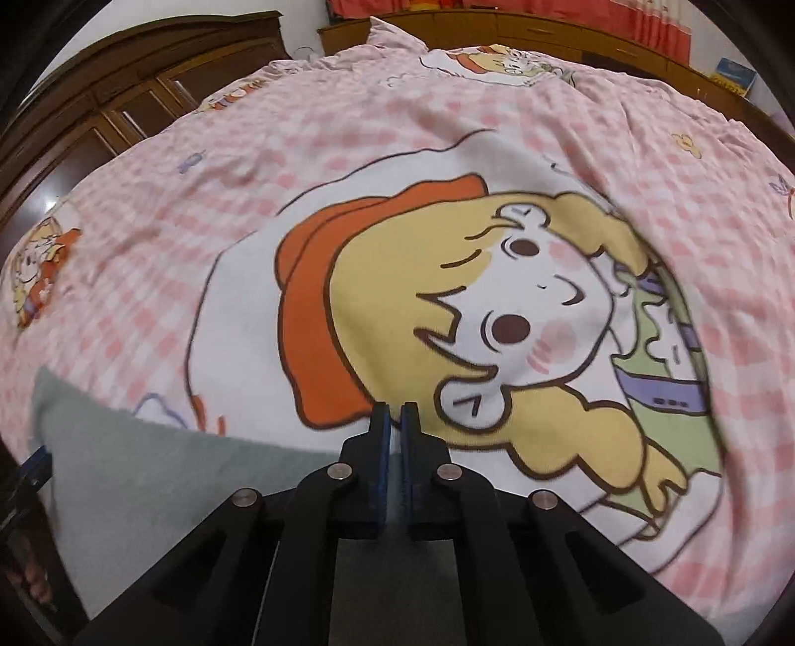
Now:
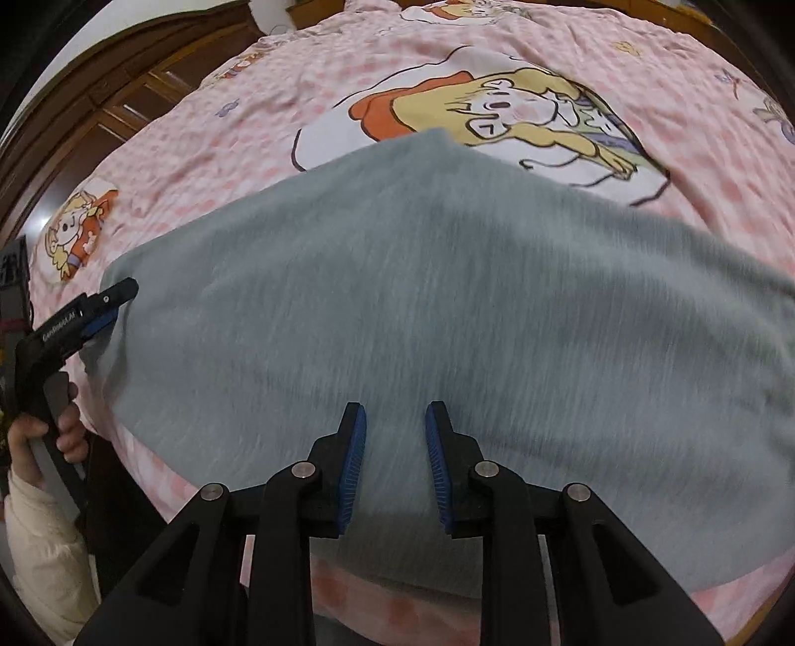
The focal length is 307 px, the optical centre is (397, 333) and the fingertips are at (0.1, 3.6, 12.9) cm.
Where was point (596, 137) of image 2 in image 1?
[654, 392]
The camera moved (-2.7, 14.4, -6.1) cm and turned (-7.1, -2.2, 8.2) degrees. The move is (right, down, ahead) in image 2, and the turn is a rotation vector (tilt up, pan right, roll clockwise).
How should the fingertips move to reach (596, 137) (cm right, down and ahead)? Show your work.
Match in image 1: (654, 392)
Lens distortion: too large to triangulate
Depth by eye: about 15.7 cm
Right of the camera: about 14.9 cm
Down from the camera: about -14.6 cm
From the fingertips = (right, down, depth) - fingertips = (14.9, -14.6, 15.7) - (0.1, 3.6, 12.9) = (14.8, -18.2, 2.8) cm
If I closed now, would that point be between the fingertips? no
